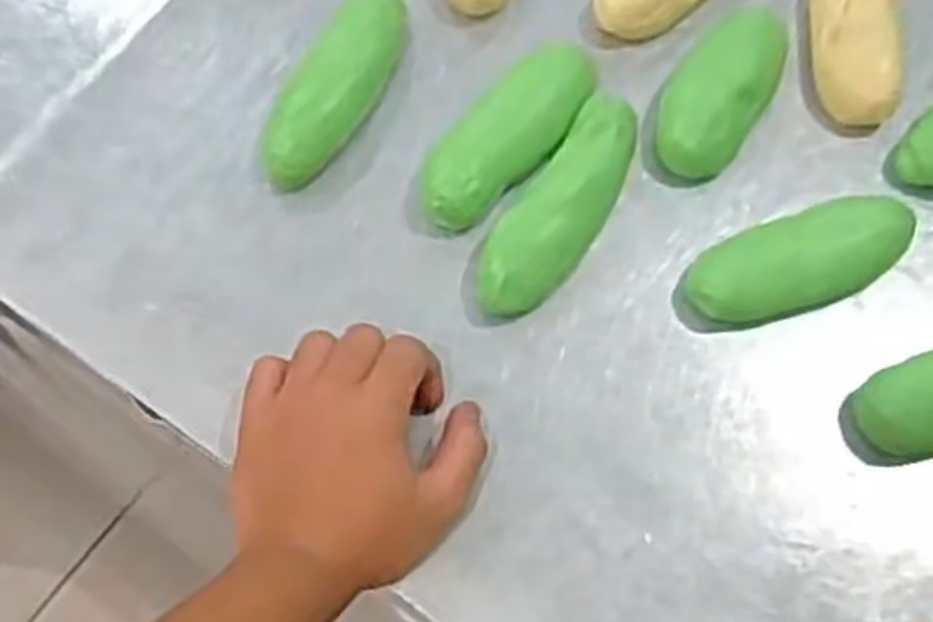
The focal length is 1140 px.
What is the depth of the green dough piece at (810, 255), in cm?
56.3
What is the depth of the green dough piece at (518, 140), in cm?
58.7
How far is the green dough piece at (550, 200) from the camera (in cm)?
57.1
